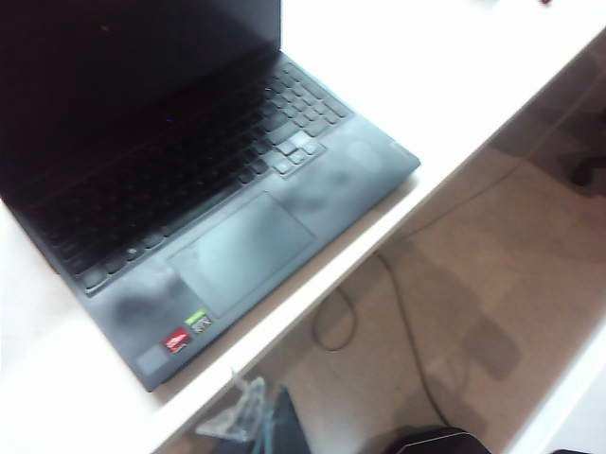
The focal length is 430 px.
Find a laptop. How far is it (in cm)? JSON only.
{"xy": [180, 165], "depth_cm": 44.7}
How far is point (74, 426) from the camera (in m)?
0.336
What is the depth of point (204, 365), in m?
0.366
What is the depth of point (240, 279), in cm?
39.0
